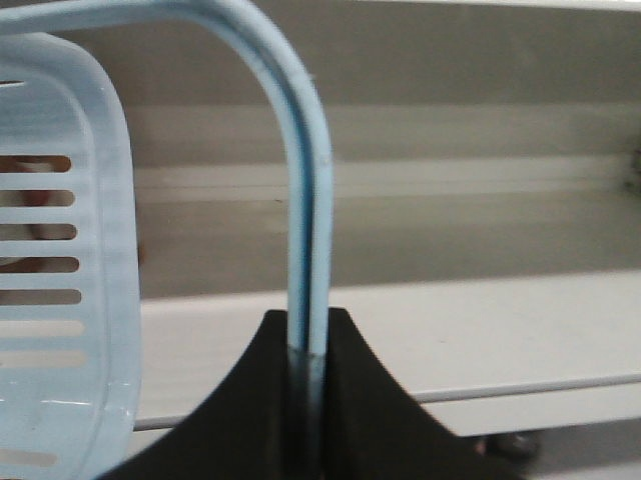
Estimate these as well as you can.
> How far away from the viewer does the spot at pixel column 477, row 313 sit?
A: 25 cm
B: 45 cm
B
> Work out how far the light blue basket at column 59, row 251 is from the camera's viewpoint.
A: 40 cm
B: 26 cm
B
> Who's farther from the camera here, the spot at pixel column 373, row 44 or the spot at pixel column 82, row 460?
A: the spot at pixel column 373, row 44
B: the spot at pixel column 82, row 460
A
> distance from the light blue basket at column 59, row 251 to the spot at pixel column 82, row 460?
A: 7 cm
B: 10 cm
B
